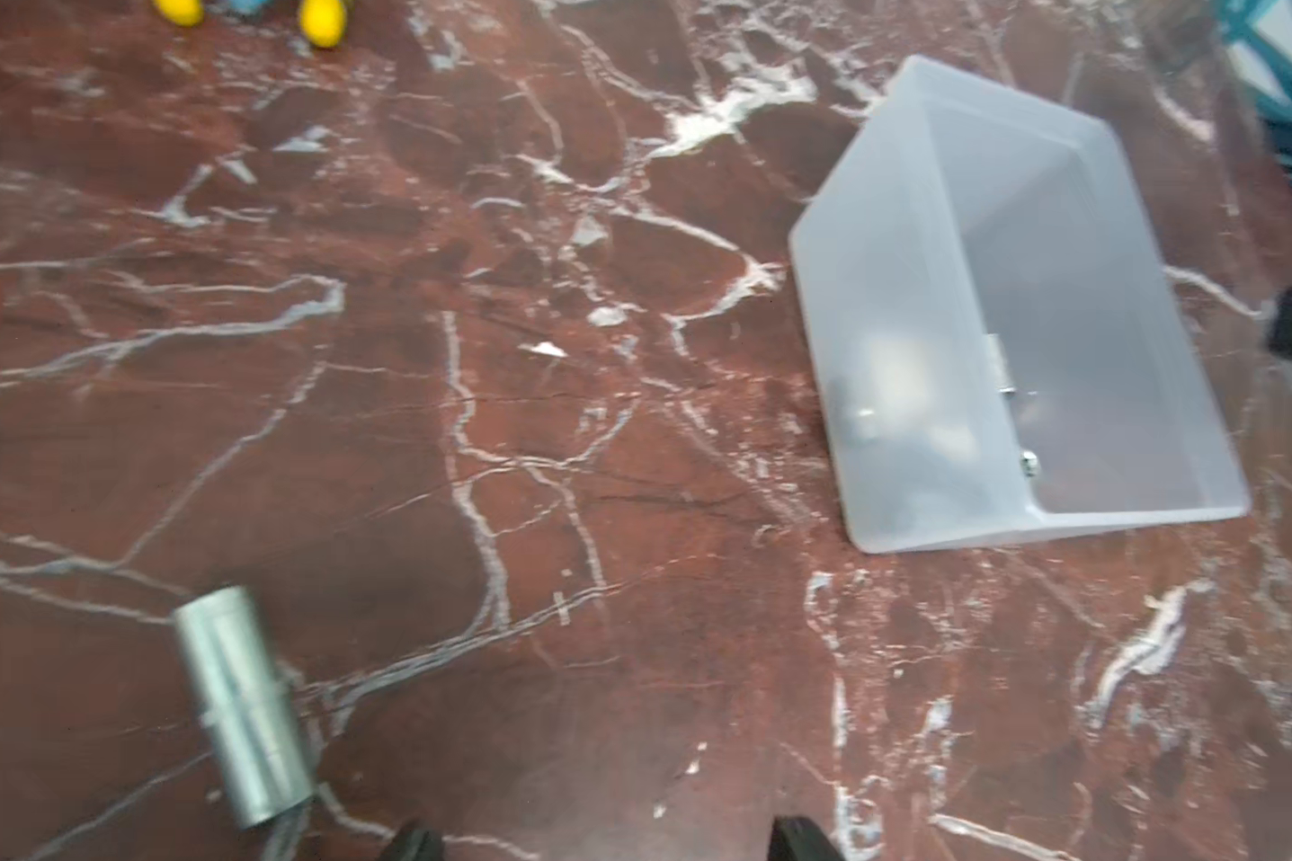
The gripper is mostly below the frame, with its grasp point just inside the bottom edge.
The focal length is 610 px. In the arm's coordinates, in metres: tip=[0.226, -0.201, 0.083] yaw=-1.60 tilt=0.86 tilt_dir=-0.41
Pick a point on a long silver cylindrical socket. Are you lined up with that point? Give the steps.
Long silver cylindrical socket: pixel (243, 702)
Going straight down, the gripper lands at: (494, 790)
Offset right in the picture ≈ -0.061 m
Offset up in the picture ≈ 0.020 m
Picture right, in the arm's axes = (cos(yaw), sin(yaw)) = (cos(-1.60), sin(-1.60)) = (-0.029, -1.000)
Picture up, in the arm's axes = (-sin(yaw), cos(yaw)) = (1.000, -0.029)
Move = offset right × picture right + offset up × picture up = -0.061 × (-0.029, -1.000) + 0.020 × (1.000, -0.029) = (0.022, 0.060) m
Goal = tip + move = (0.226, -0.201) + (0.022, 0.060) = (0.248, -0.141) m
Distance to move = √(0.022² + 0.060²) = 0.064 m
Lined up (within 0.02 m)? 0.064 ≥ 0.02, so no
